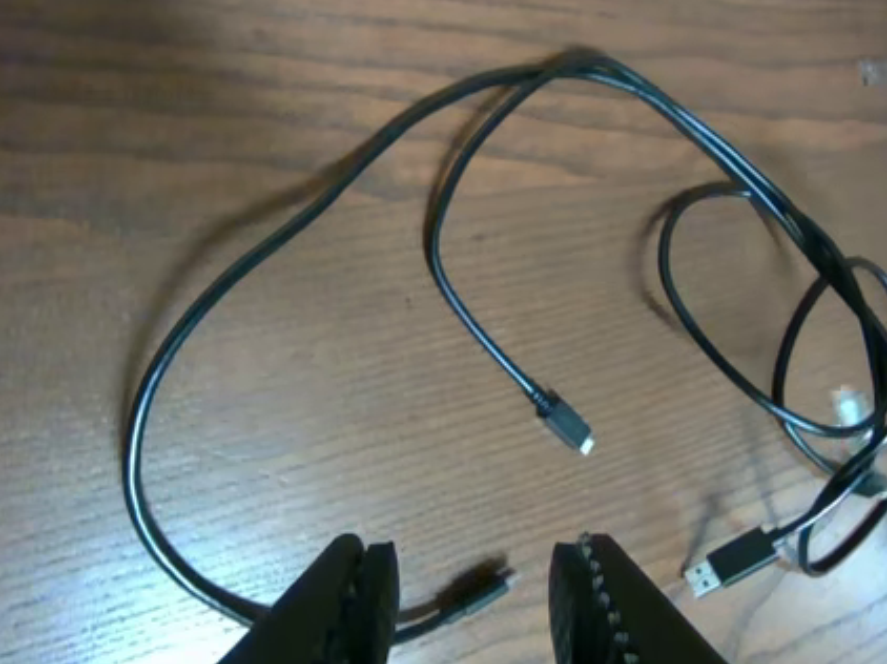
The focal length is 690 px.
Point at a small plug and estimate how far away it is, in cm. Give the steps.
Location: (562, 417)
Edge pixels: (542, 399), (591, 448)
Size in pixels = √((591 - 542)² + (448 - 399)²) = 69 px
True size ≈ 2.9 cm
Distance = focal length × true size / size in pixels = 690 × 2.9 / 69 = 29.0 cm
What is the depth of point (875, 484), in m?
0.362
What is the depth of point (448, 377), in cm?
24.8
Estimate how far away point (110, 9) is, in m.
0.197
